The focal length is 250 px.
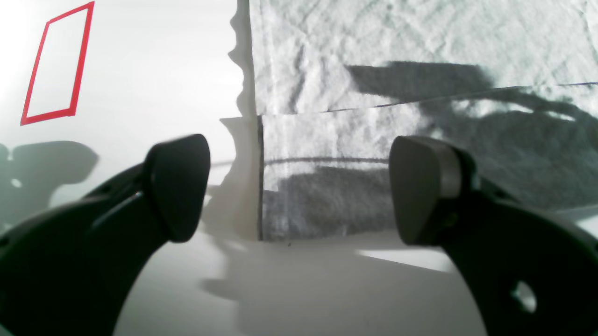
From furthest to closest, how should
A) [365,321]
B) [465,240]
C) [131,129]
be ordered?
[131,129], [365,321], [465,240]

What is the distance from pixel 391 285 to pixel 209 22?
0.325 meters

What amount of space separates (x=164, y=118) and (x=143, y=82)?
0.058m

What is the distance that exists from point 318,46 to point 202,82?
0.128 metres

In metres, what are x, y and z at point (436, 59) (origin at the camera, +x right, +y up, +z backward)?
(0.120, 0.100, -0.228)

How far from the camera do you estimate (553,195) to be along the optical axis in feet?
0.612

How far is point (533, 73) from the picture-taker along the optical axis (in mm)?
210

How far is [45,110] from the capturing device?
0.295 meters

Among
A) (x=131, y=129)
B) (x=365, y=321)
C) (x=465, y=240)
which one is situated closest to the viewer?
(x=465, y=240)

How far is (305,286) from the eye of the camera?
200 mm

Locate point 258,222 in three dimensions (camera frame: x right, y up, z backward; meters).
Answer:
(-0.039, -0.045, -0.220)

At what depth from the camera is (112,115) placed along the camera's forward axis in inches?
10.99

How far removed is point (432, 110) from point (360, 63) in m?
0.080

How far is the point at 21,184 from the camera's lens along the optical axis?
0.895 feet

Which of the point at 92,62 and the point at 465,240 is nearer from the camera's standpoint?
the point at 465,240

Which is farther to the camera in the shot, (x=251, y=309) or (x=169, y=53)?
(x=169, y=53)

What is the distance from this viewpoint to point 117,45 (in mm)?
304

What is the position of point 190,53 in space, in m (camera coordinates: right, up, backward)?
(-0.126, 0.131, -0.282)

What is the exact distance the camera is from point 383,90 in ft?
0.760

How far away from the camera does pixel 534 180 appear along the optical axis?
192 mm

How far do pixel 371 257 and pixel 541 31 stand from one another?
243 millimetres

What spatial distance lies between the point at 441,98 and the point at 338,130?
0.093 m

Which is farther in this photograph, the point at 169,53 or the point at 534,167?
the point at 169,53
